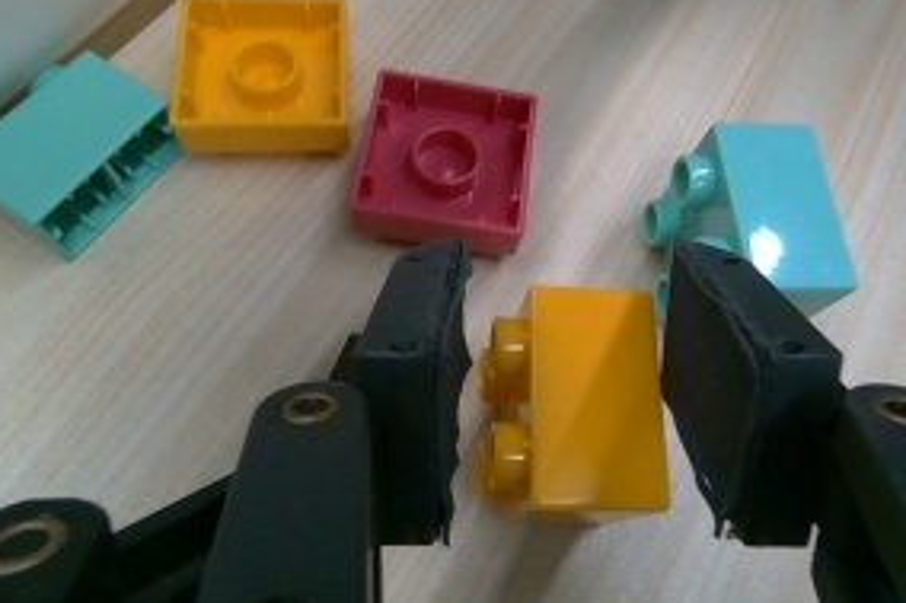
- Determine whether the teal brick seen at 62,161 is narrower than 19 mm. Format: JSON
- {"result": false}
- How far back from the lens is the teal brick seen at 62,161? [millimeters] Format: JSON
- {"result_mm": 117}
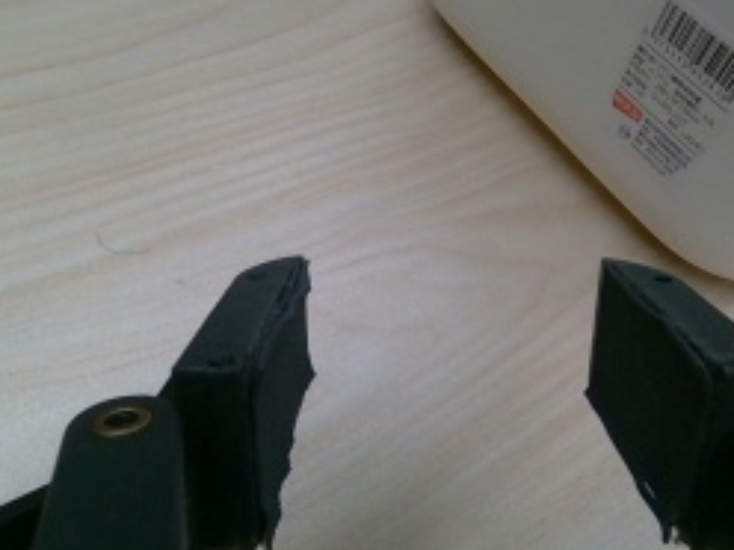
- How far back from the lens is the paper barcode label seen at 685,78? [millimeters] Format: JSON
- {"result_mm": 141}
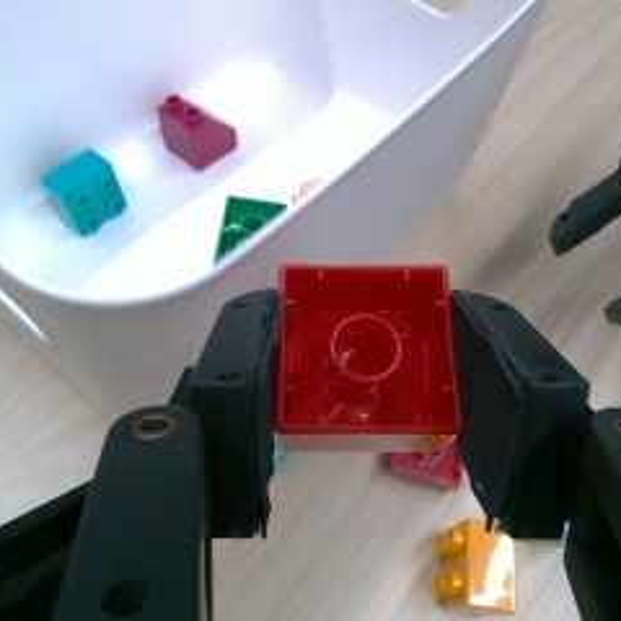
- How far back from the lens is the teal studded brick seen at 84,187? [millimeters] Format: JSON
- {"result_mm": 283}
